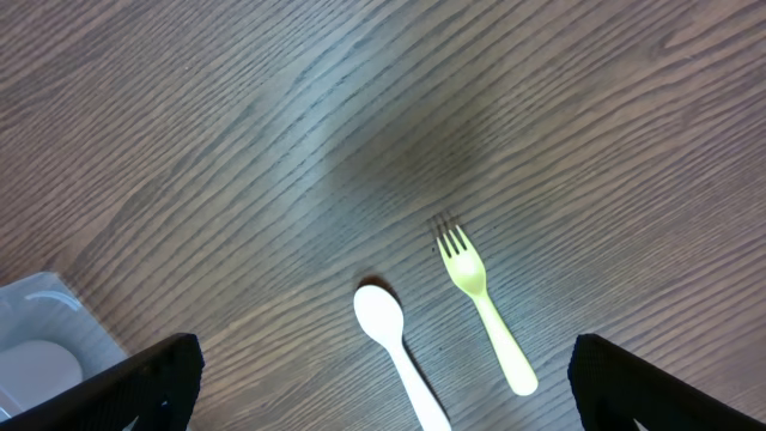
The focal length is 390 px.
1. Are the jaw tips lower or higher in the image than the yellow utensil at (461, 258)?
In the image, the jaw tips appear lower than the yellow utensil at (461, 258).
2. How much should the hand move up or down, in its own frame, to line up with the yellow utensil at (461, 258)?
You'd move 7.4 centimetres down.
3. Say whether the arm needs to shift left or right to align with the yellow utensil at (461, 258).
For the yellow utensil, it's right.
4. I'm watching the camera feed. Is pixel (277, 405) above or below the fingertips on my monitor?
In the shot, pixel (277, 405) is below the fingertips.
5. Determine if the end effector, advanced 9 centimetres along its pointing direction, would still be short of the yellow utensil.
Yes.
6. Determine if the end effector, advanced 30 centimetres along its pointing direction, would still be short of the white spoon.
No.
